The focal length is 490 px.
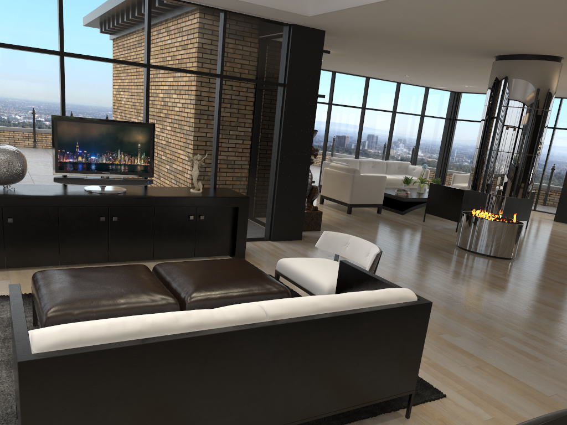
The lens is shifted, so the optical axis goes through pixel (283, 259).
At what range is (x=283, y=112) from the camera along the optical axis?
621cm

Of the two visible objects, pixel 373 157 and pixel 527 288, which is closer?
pixel 527 288

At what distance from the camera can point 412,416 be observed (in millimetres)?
2942

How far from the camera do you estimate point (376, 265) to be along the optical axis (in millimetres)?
4113

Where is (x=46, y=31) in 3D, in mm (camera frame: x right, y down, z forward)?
(-2320, -2231, 4779)

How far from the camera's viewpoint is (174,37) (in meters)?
5.39

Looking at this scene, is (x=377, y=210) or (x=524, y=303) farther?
(x=377, y=210)

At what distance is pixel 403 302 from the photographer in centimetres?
265

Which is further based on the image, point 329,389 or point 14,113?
point 14,113

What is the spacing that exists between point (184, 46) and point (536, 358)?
186 inches

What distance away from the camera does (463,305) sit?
4950 millimetres

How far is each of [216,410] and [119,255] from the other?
10.8 ft

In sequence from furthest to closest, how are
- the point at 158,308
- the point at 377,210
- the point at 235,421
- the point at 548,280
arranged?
the point at 377,210 → the point at 548,280 → the point at 158,308 → the point at 235,421

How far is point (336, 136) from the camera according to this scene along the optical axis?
38.0ft

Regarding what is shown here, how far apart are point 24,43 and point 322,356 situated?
438cm

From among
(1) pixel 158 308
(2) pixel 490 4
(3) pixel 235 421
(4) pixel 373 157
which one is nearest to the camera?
(3) pixel 235 421

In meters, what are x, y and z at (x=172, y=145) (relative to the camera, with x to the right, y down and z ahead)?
(-1.30, -1.33, 5.72)

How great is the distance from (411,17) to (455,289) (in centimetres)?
290

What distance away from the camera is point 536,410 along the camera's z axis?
124 inches

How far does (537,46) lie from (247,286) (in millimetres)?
4772

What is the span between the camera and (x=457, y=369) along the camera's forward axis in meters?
3.60

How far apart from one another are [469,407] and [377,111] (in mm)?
10028

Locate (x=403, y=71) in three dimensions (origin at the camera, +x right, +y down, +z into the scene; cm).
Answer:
(237, -370, 960)
